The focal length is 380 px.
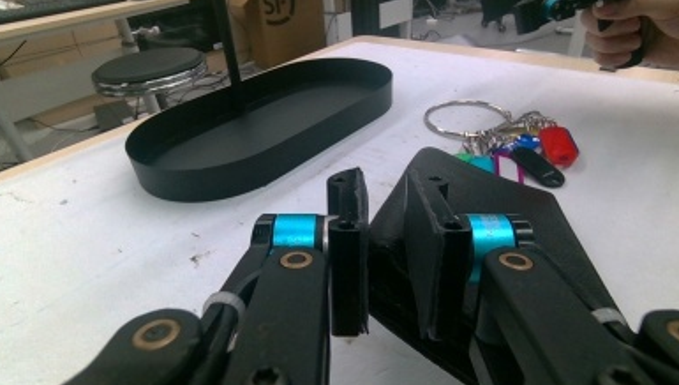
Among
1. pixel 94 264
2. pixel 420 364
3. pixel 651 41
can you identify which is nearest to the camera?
pixel 420 364

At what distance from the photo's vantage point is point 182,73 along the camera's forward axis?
108.7 centimetres

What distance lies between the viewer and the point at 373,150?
0.348m

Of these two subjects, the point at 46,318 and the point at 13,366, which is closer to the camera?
the point at 13,366

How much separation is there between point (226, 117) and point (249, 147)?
7.8cm

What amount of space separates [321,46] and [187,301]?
8.787 ft

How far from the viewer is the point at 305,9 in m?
2.505

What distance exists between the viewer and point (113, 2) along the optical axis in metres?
1.387

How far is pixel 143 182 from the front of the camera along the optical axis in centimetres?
31.7

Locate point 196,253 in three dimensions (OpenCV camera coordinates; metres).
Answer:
(-0.094, 0.040, 0.256)

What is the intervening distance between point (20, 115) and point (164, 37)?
1.241m

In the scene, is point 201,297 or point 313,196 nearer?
point 201,297

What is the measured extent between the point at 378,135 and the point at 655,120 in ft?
0.868

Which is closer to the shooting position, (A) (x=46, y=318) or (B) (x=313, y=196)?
(A) (x=46, y=318)

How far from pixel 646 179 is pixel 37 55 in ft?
7.046

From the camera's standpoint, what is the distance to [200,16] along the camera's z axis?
102.50 inches

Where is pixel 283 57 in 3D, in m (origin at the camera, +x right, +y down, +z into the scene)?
(-0.376, -0.905, 2.591)

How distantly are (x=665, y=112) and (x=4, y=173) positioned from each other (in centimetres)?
65.0

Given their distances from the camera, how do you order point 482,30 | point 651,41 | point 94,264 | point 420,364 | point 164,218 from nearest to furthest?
point 420,364 < point 94,264 < point 164,218 < point 651,41 < point 482,30

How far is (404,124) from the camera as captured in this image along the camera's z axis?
1.276ft

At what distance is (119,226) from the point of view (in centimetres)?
28.8

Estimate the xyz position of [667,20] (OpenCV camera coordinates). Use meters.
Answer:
(0.256, -0.134, 0.291)

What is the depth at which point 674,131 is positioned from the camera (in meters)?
0.335
